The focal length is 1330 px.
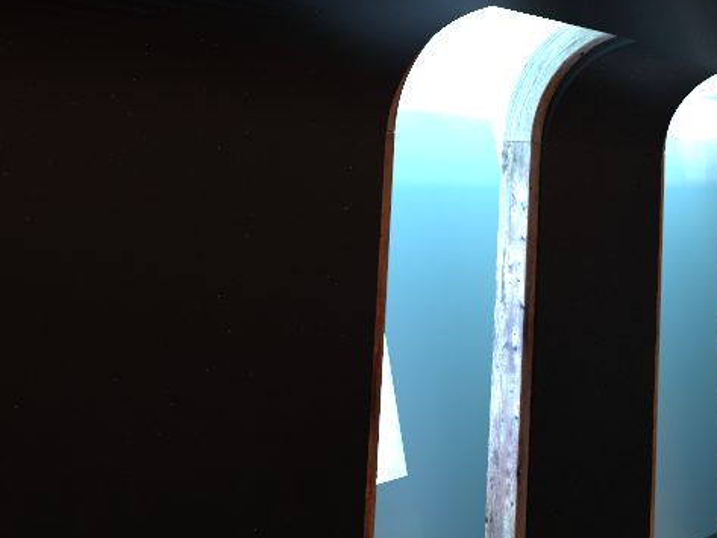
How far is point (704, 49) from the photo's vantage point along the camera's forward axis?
7244 mm

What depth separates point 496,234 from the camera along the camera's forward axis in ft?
29.2

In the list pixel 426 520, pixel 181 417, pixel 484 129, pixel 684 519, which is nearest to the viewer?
pixel 181 417

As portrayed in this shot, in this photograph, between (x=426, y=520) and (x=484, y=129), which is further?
(x=484, y=129)

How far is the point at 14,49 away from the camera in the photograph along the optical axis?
4.17 meters

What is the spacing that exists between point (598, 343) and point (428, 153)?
1.59m

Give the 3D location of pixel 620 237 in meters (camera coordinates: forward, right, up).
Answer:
(7.92, 1.55, 0.19)

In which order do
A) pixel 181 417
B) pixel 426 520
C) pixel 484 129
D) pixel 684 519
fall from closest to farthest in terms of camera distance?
pixel 181 417
pixel 426 520
pixel 484 129
pixel 684 519

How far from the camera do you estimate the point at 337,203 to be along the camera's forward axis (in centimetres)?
565

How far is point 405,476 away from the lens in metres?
7.64

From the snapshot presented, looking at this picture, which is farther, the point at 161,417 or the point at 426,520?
the point at 426,520

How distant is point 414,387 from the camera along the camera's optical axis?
7857 millimetres

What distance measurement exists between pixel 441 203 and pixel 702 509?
3.77 meters

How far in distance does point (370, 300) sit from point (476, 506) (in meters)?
2.63

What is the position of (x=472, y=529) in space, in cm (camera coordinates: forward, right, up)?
(808, 66, -146)

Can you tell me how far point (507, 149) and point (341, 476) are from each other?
6.92 ft

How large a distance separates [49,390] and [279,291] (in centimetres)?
117

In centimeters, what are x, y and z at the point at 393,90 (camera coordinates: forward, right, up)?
(583, 15, 78)

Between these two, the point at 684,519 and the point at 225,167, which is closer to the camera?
the point at 225,167

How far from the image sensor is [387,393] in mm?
7715

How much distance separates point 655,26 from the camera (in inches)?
254

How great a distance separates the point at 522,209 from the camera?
23.2 feet

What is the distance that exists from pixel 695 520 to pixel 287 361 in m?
5.92
